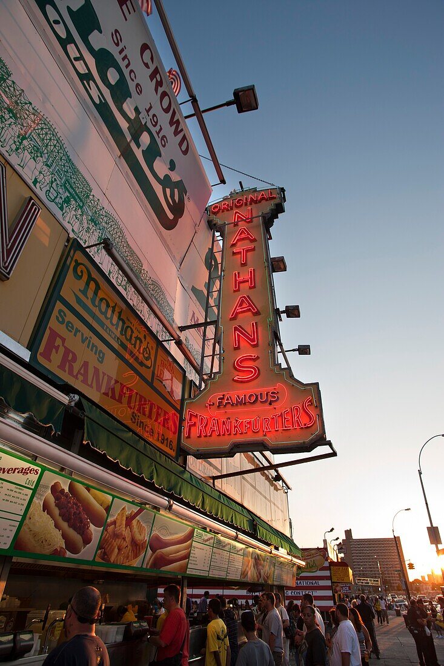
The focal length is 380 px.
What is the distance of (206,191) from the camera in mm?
11188

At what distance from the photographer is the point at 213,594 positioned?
56.2 ft

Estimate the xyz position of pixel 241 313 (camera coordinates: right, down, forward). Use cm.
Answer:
(48, -48, 945)

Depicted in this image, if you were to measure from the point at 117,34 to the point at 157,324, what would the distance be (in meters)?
5.81

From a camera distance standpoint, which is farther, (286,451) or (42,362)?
(286,451)

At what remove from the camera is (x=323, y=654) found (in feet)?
17.1

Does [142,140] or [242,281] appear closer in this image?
[142,140]

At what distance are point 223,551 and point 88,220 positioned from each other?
6827 mm

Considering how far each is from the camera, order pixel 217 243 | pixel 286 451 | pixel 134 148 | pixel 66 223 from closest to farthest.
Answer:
pixel 66 223, pixel 286 451, pixel 134 148, pixel 217 243

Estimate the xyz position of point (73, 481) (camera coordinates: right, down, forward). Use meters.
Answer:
(-1.52, 1.52, 3.86)

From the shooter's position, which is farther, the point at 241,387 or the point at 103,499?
the point at 241,387

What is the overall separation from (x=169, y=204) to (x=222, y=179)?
3.24 meters

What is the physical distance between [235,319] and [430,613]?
21.6 meters

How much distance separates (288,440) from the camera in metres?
6.50

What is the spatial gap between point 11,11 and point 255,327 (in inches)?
268

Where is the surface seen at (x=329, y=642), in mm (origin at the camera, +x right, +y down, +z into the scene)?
(2006, 5797, 7074)

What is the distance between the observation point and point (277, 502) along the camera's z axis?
18656mm

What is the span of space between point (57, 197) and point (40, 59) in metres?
2.17

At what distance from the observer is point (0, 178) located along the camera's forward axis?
14.1 ft

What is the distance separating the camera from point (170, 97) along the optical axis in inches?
358

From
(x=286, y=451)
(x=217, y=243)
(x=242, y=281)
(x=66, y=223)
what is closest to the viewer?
(x=66, y=223)

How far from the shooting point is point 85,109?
6.69 m

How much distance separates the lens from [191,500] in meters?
6.54
